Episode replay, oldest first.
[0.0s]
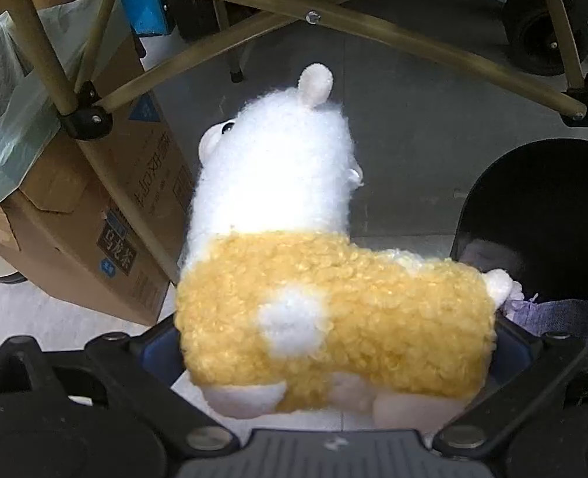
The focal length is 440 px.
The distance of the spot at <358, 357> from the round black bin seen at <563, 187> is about 316 mm.
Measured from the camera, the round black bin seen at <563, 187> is 324 mm away.
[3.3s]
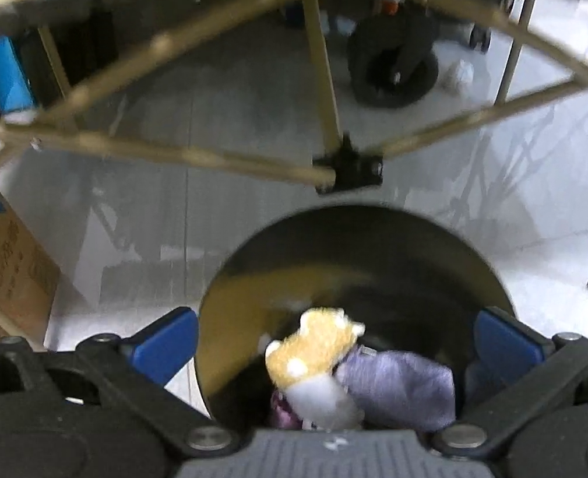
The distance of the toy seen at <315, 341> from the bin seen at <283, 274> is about 91 mm.
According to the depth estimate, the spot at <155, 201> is 705 mm from the camera.
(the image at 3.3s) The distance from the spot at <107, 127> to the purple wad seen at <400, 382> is 738 mm.
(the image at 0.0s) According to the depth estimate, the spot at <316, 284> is 111 mm from the camera.
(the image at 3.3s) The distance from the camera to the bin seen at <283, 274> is 387 mm.
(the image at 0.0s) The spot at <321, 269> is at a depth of 115 mm.
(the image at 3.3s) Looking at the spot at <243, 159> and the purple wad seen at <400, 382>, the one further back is the purple wad seen at <400, 382>.
